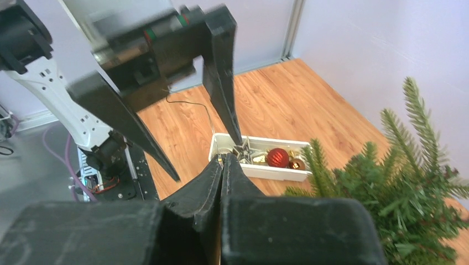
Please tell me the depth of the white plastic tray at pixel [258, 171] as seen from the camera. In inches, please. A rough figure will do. Approximately 24in
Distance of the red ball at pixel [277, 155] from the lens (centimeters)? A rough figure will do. Approximately 60cm
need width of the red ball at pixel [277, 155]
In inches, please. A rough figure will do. Approximately 2in
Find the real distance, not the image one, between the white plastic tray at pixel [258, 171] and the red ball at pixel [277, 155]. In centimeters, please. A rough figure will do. Approximately 6cm
